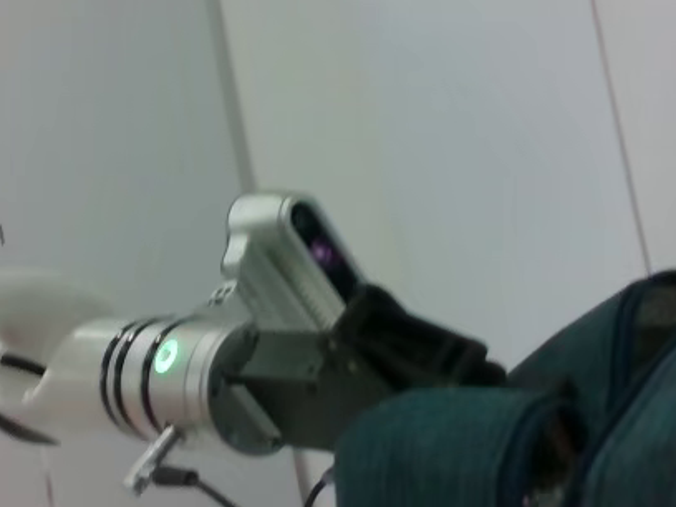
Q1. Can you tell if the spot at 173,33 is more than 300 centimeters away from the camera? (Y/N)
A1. N.

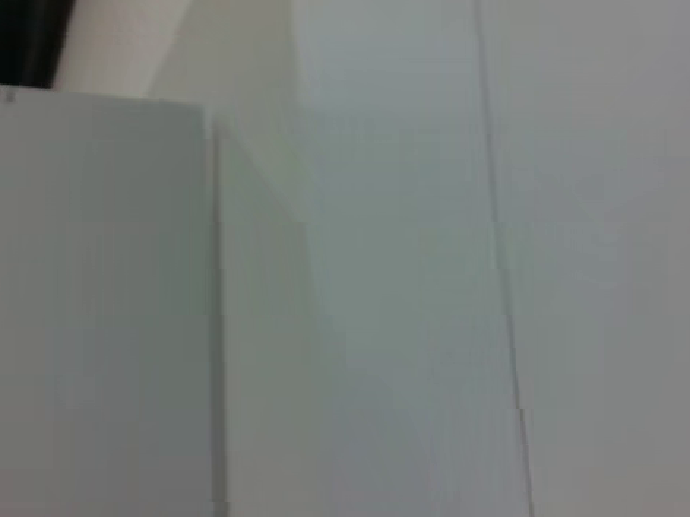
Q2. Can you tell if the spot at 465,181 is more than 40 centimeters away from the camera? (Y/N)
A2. Y.

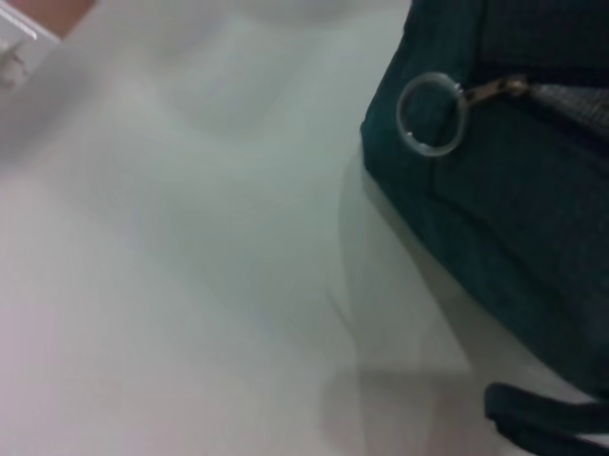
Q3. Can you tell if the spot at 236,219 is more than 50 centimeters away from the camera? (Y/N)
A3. N.

